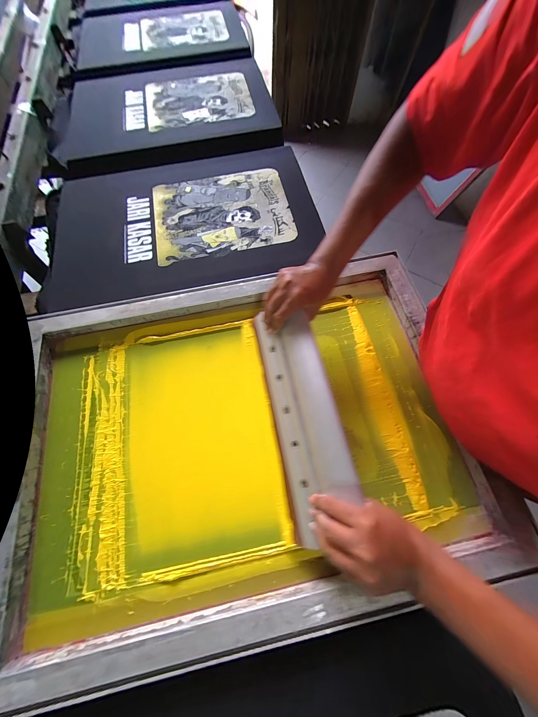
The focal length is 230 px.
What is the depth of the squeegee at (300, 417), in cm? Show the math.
Endpoints: (261, 312), (310, 550)
Real size ~ 34.9 cm
Size in the image = sqrt((310 - 261)**2 + (550 - 312)**2) = 243 px
Depth = focal length * real size / size in the image = 230 * 34.9 / 243 = 33.0 cm
